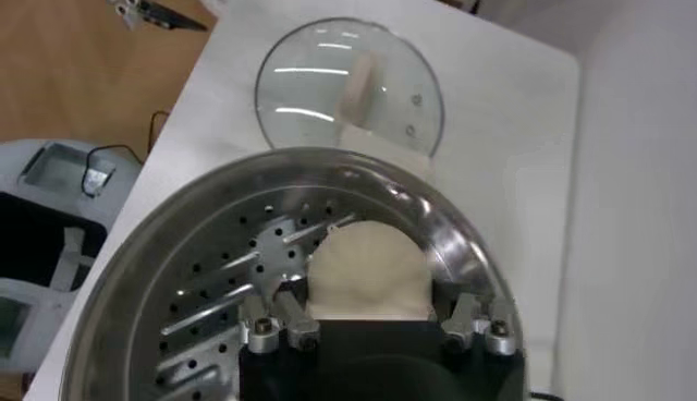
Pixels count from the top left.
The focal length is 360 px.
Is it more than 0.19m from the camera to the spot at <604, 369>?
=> Yes
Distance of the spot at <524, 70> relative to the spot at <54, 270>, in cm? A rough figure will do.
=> About 108cm, straight-line.
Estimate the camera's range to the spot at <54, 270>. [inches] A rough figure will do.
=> The depth is 32in.
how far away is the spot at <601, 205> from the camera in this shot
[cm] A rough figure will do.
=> Estimated at 50cm.
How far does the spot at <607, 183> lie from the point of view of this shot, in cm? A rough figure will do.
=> I'd say 50cm.
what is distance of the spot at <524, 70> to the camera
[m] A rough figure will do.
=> The depth is 0.60m.
